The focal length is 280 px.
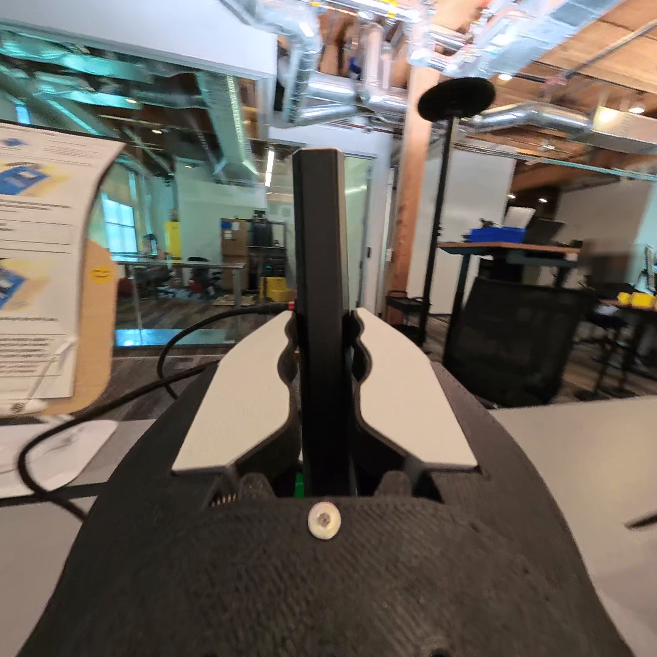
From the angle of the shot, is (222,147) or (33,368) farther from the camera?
(222,147)

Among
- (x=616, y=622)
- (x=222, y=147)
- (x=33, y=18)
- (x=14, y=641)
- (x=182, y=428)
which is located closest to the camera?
(x=182, y=428)

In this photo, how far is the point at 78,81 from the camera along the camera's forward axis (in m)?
2.97

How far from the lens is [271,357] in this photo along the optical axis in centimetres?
9.7

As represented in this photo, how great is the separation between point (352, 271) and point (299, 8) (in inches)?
113.16

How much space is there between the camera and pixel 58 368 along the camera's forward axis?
0.35 meters

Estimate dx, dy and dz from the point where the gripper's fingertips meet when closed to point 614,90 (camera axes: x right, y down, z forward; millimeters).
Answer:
(3464, -2876, 3193)

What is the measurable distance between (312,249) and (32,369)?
0.43 metres

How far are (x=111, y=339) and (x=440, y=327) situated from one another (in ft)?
15.33

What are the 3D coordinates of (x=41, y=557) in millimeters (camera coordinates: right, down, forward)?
(-312, 250, 300)

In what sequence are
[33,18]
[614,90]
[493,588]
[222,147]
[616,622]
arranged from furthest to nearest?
1. [222,147]
2. [614,90]
3. [33,18]
4. [616,622]
5. [493,588]

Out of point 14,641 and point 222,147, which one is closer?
point 14,641

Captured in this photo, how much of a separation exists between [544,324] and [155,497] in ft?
4.54

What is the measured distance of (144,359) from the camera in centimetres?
258.2

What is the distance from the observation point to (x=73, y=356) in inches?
14.03

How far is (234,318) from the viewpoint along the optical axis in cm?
430.9

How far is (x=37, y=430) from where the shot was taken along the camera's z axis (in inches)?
18.87

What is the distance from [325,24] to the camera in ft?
9.08

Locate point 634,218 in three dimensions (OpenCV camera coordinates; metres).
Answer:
(5.414, -1.944, 4.870)

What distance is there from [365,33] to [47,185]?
3351 mm

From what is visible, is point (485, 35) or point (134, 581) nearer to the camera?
point (134, 581)

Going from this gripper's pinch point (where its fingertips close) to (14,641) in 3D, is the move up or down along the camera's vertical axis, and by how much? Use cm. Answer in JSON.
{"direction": "down", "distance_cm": 27.6}

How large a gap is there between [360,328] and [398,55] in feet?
12.34

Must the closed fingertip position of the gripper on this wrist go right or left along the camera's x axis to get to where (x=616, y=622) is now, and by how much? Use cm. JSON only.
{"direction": "right", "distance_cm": 31.5}

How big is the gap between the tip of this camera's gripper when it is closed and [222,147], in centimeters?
601.2

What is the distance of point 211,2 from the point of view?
2.00 meters

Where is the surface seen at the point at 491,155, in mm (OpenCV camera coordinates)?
(2773, -2941, 4678)
